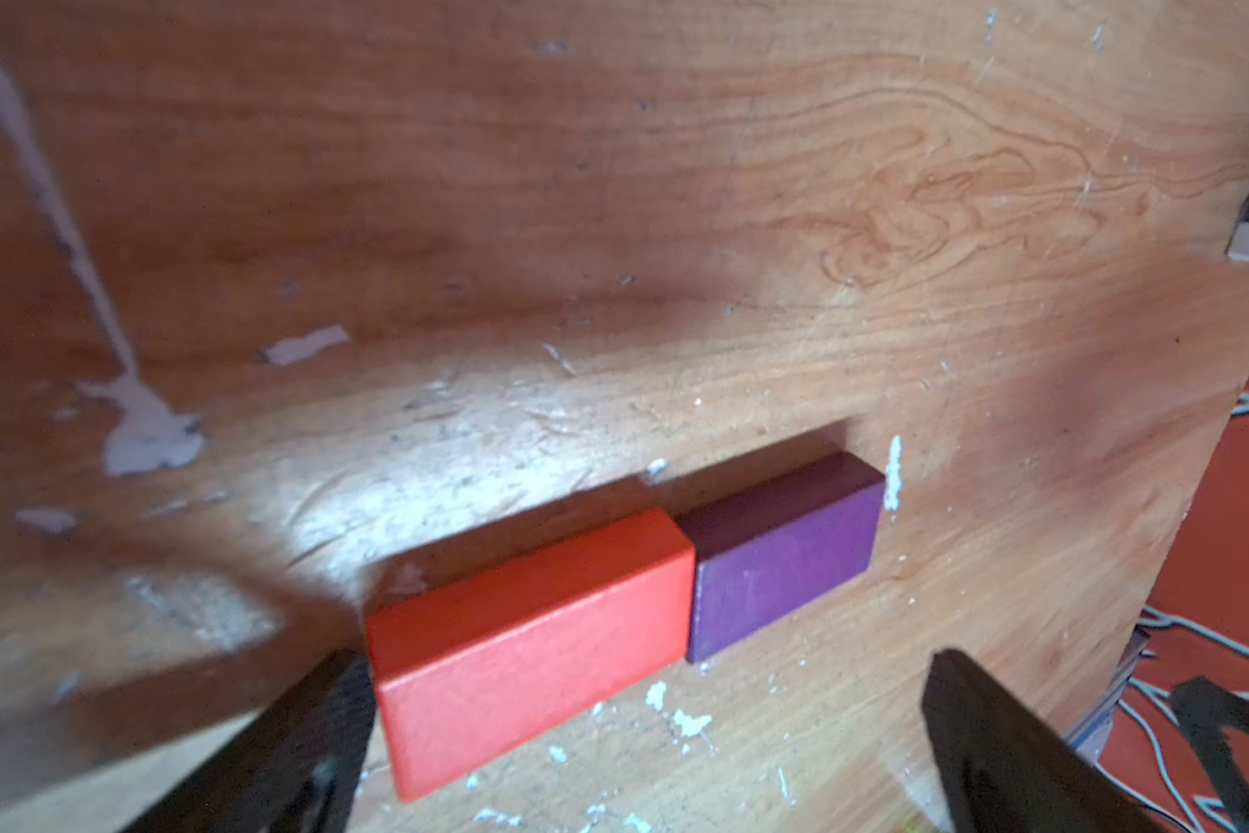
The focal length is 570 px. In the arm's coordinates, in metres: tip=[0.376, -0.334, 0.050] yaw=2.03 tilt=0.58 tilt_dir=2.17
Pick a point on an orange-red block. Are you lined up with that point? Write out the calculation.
Orange-red block: pixel (526, 641)
Spot straight below the gripper: (604, 623)
Error right in the picture: about -0.015 m
Error up in the picture: about 0.004 m
Picture right, in the arm's axes = (cos(yaw), sin(yaw)) = (cos(2.03), sin(2.03)) = (-0.443, 0.896)
Picture up, in the arm's axes = (-sin(yaw), cos(yaw)) = (-0.896, -0.443)
Move = error right * picture right + error up * picture up = -0.015 * (-0.443, 0.896) + 0.004 * (-0.896, -0.443) = (0.003, -0.015) m
Goal = tip + move = (0.376, -0.334) + (0.003, -0.015) = (0.379, -0.349) m
Distance to move = sqrt(0.003^2 + (-0.015)^2) = 0.015 m
Lined up (within 0.02 m)? 0.015 < 0.02, so yes
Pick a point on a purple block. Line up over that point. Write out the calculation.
Purple block: pixel (784, 539)
Spot straight below the gripper: (604, 623)
Error right in the picture: about 0.046 m
Error up in the picture: about -0.002 m
Picture right, in the arm's axes = (cos(yaw), sin(yaw)) = (cos(2.03), sin(2.03)) = (-0.443, 0.896)
Picture up, in the arm's axes = (-sin(yaw), cos(yaw)) = (-0.896, -0.443)
Move = error right * picture right + error up * picture up = 0.046 * (-0.443, 0.896) + (-0.002) * (-0.896, -0.443) = (-0.019, 0.042) m
Goal = tip + move = (0.376, -0.334) + (-0.019, 0.042) = (0.357, -0.292) m
Distance to move = sqrt((-0.019)^2 + 0.042^2) = 0.046 m
Lined up before the move (within 0.02 m)? 0.046 >= 0.02, so no
